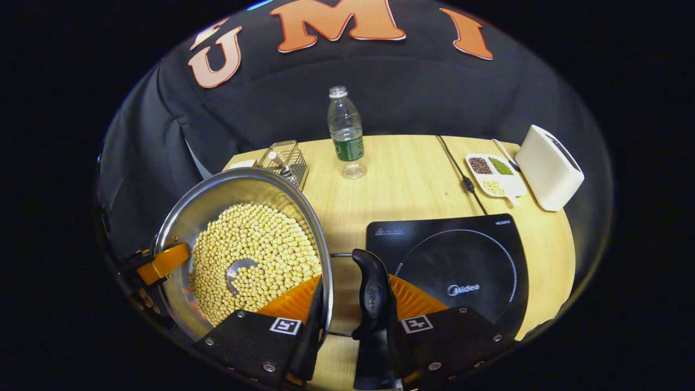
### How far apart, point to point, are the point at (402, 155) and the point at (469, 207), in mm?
236 mm.

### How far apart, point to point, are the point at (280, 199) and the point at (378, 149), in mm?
359 mm.

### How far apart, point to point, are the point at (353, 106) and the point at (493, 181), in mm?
390 mm.

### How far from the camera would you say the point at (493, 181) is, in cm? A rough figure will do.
33 cm.

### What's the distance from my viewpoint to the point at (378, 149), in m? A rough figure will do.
0.47 m.

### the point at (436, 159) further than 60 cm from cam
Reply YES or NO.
NO.

